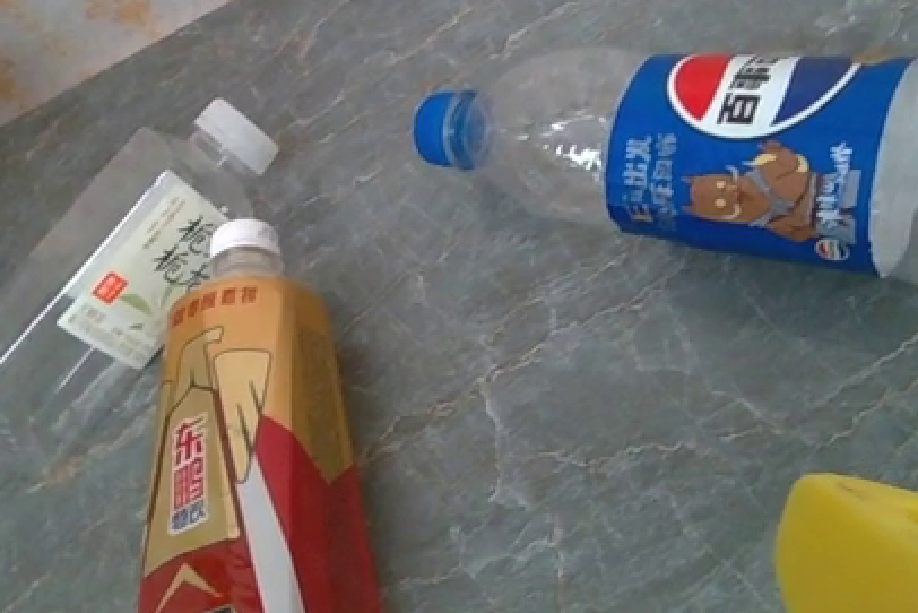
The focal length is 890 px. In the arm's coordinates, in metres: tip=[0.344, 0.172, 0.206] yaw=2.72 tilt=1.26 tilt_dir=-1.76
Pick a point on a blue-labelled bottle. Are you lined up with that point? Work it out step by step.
Blue-labelled bottle: pixel (758, 157)
Where the gripper would land if it went straight down: below the picture
Error right in the picture ≈ 0.048 m
Error up in the picture ≈ 0.133 m
Picture right, in the arm's axes = (cos(yaw), sin(yaw)) = (cos(2.72), sin(2.72)) = (-0.912, 0.409)
Picture up, in the arm's axes = (-sin(yaw), cos(yaw)) = (-0.409, -0.912)
Move = error right · picture right + error up · picture up = 0.048 · (-0.912, 0.409) + 0.133 · (-0.409, -0.912) = (-0.098, -0.102) m
New position = tip + move = (0.344, 0.172) + (-0.098, -0.102) = (0.246, 0.070) m
Distance to move = √((-0.098)² + (-0.102)²) = 0.141 m
Lined up (within 0.02 m)? 0.141 ≥ 0.02, so no
